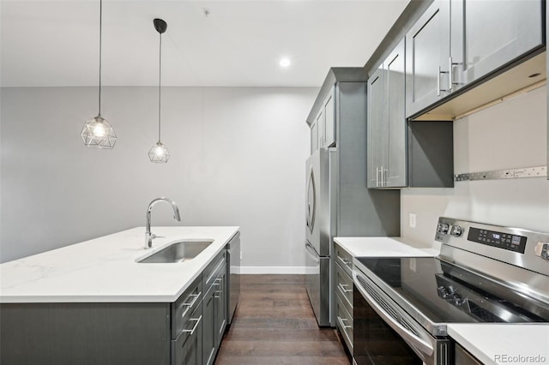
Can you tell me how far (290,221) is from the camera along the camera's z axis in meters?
3.92

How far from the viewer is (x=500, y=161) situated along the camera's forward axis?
1313mm

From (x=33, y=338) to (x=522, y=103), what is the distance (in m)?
2.40

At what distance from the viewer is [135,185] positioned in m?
3.96

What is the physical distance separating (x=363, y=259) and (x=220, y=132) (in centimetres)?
302

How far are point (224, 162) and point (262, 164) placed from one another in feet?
1.96

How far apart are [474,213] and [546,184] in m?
0.42

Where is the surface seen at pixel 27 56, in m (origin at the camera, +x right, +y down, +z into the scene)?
(-3.11, -1.60, 3.16)

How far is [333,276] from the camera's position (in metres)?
2.27

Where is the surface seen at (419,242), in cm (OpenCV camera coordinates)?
(119, 50, 206)

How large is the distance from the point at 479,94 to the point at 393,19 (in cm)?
165

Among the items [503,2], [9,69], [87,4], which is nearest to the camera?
[503,2]

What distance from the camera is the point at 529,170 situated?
3.78ft

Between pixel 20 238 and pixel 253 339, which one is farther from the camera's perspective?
pixel 20 238

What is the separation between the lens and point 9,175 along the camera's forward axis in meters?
3.96

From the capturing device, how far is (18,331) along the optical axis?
1.03m

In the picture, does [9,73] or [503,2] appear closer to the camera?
[503,2]

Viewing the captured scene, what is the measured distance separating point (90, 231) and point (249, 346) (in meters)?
3.35

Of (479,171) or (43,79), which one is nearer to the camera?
(479,171)

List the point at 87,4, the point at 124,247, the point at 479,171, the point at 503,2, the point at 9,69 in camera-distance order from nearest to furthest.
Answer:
the point at 503,2, the point at 479,171, the point at 124,247, the point at 87,4, the point at 9,69

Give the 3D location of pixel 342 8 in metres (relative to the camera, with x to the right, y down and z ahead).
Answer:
(0.62, -1.58, 2.29)

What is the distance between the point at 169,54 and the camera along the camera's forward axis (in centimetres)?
306

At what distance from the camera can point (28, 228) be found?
396cm
